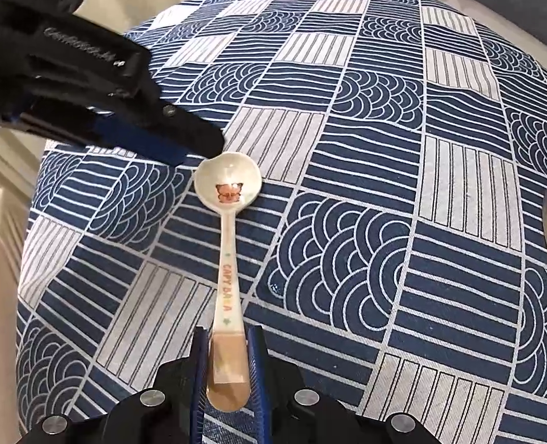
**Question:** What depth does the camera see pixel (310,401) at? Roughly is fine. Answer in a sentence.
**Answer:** The distance from the camera to pixel (310,401) is 7cm.

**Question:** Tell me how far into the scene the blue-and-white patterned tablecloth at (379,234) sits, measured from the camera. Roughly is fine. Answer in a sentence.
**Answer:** In camera coordinates, the blue-and-white patterned tablecloth at (379,234) has a depth of 17cm.

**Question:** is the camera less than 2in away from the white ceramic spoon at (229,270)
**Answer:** No

